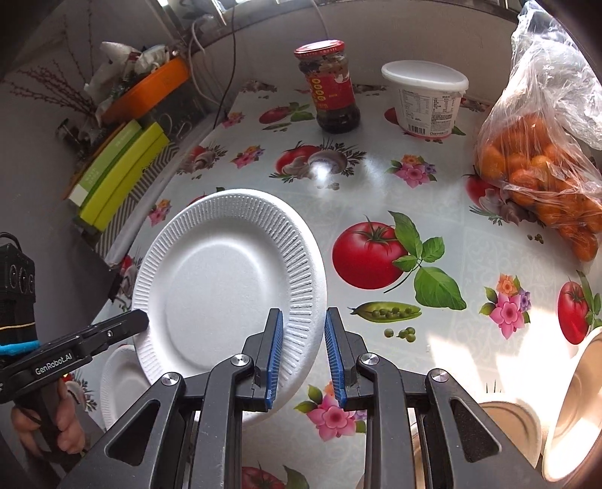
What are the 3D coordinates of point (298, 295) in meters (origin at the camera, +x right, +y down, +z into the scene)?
(-0.001, 0.022, 0.127)

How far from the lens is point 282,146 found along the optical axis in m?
0.33

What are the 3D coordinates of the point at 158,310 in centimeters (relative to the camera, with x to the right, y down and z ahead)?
(-12.3, 4.7, 16.9)

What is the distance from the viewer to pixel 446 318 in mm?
155

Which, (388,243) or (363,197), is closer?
(388,243)

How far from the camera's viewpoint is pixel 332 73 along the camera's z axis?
21.9 cm

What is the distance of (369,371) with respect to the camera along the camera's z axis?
7.3cm

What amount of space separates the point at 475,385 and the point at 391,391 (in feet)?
0.45

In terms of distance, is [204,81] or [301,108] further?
[204,81]

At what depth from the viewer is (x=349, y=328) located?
0.18 metres

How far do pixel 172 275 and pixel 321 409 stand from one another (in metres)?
0.17

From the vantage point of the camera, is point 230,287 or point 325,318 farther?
point 230,287

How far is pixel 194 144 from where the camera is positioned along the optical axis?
47.4 cm

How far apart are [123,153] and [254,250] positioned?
486 millimetres

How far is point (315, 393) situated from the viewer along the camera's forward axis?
0.527 ft

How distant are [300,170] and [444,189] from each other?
178mm

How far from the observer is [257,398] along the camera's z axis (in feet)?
0.22

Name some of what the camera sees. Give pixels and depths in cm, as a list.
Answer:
- white tub (425, 102): 20.2 cm
- white foam plate (226, 278): 16.0 cm
- red-lidded sauce jar (331, 90): 24.2 cm
